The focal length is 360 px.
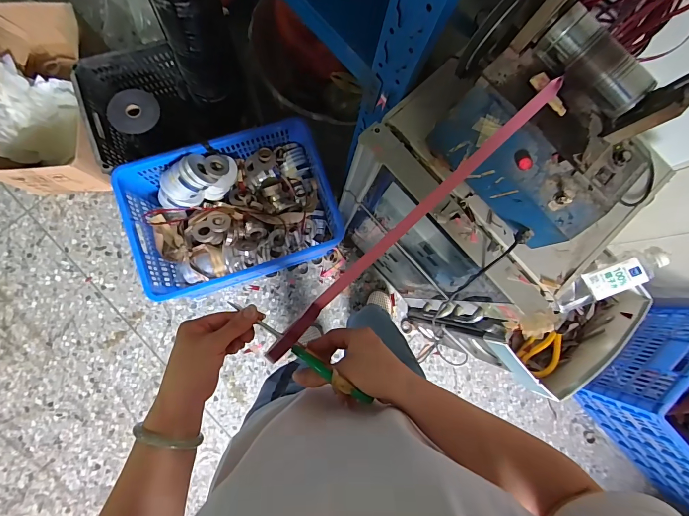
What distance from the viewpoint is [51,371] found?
1256mm

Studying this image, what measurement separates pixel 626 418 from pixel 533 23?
4.570 feet

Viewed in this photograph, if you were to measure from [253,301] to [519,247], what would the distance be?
0.98m

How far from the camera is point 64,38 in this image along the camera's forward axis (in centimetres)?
124.4

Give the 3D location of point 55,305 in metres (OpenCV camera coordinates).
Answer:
(-1.024, 0.170, 1.271)

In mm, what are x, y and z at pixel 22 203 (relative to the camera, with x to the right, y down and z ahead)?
(-1159, -197, 1291)

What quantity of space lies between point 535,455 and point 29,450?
1.60 meters

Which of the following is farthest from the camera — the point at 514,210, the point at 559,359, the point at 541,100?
the point at 559,359

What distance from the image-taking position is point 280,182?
1.24 m

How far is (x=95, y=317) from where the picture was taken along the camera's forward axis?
1.28 m

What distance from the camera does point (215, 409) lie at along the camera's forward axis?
128.6 cm

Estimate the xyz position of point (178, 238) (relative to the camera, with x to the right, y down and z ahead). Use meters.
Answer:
(-0.542, -0.064, 1.174)

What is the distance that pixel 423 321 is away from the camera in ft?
4.46

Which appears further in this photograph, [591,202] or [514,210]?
[514,210]

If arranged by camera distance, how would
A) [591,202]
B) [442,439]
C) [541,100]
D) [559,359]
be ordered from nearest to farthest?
[442,439]
[541,100]
[591,202]
[559,359]

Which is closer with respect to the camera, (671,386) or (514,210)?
(514,210)

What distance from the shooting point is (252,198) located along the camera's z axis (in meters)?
1.21

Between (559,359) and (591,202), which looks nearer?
(591,202)

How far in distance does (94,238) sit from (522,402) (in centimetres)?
174.6

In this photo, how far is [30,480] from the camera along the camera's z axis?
48.17 inches

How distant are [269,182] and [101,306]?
0.75m

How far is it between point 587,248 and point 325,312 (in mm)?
934

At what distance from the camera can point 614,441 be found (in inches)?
57.29
